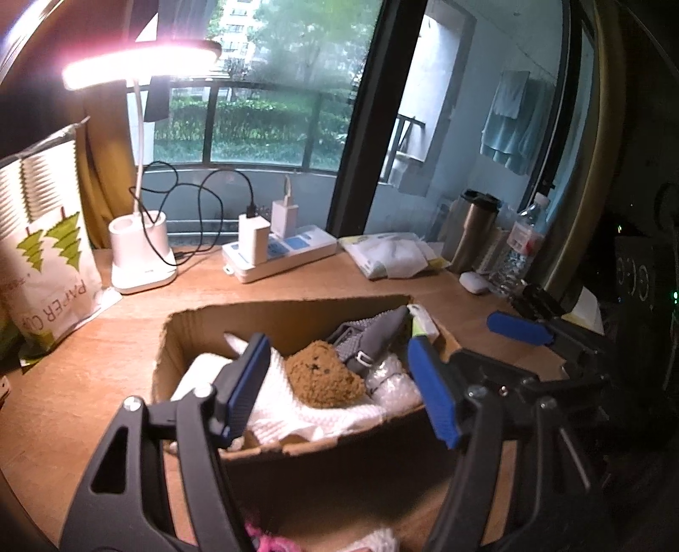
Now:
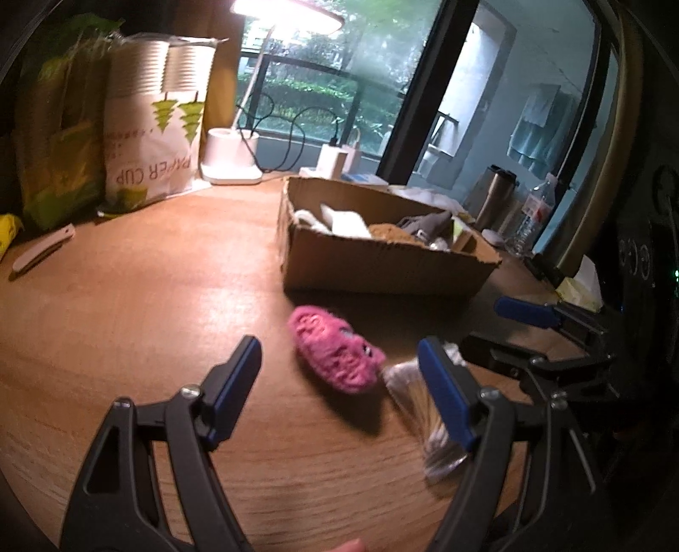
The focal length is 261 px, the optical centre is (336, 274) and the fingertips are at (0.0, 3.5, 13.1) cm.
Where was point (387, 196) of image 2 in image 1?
[315, 305]
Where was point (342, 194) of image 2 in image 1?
[248, 317]
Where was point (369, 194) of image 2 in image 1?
[289, 308]
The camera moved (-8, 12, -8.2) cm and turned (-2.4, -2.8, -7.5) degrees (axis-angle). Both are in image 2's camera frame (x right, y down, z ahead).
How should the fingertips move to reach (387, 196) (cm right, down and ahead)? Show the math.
In image 1: (315, 305)
Lens distortion: small
Without the rotation = (315, 305) rotated by (2.4, 2.8, 7.5) degrees = (325, 292)
Disparity in y = 292 − 196 = 96 px
Pixels from centre = 292 − 274 = 18 px
Depth = (focal length × move down − pixels from centre × move ahead) ÷ disparity = (261 × 12 − 18 × (-8.2)) ÷ 96 = (3132 − (-147.6)) ÷ 96 = 3279.6 ÷ 96 = 34.2 cm
Right of the camera ≈ 7.0 cm
Down from the camera ≈ -10.6 cm
Offset = (right, down, depth) − fingertips = (7.0, -10.6, 34.2) − (0.0, 3.5, 13.1) = (7.0, -14.1, 21.1) cm
Is that point where the fingertips would close? no
